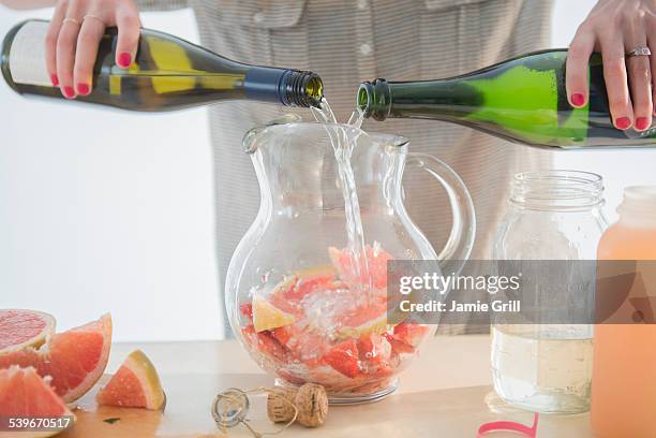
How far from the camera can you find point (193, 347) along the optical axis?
117 cm

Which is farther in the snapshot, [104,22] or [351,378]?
[104,22]

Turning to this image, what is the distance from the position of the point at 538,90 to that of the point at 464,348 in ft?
1.10

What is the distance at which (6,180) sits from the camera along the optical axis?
8.00 feet

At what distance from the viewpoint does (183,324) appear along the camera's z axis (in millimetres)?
2459

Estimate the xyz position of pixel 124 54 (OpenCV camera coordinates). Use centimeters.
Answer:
(-25, -20, 110)

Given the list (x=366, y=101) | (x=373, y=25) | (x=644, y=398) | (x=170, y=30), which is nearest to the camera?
(x=644, y=398)

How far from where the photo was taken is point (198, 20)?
59.7 inches

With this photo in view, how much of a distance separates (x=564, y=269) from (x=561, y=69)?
0.25m

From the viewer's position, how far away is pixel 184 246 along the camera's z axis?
243 cm

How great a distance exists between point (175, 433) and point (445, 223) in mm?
666

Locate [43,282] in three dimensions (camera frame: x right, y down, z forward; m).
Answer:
(-0.78, 0.17, 2.48)

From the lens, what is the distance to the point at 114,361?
1.12m

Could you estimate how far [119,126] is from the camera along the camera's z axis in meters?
2.40

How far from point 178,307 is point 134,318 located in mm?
122

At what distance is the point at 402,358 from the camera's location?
977 mm

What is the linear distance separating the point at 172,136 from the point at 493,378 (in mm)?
1535

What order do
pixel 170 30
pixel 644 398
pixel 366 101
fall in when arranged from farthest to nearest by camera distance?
pixel 170 30
pixel 366 101
pixel 644 398

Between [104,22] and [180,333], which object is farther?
[180,333]

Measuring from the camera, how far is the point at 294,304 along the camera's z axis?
936 millimetres

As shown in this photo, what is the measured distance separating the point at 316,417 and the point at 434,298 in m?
0.19

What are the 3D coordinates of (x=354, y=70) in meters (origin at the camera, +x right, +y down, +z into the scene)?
(0.04, -0.23, 1.42)

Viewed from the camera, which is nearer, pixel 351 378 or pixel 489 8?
pixel 351 378
